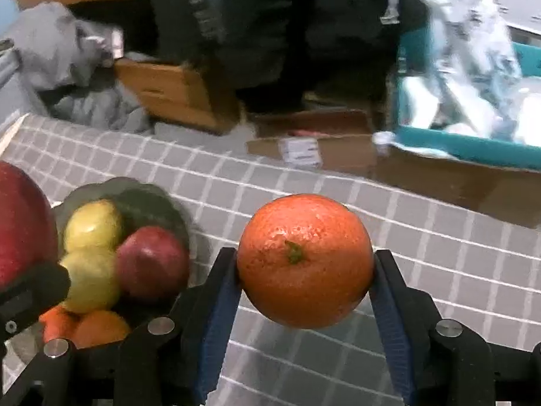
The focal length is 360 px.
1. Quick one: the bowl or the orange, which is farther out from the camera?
bowl
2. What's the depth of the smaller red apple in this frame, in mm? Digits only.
281
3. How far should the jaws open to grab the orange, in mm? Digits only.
41
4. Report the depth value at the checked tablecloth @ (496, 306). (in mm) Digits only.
290
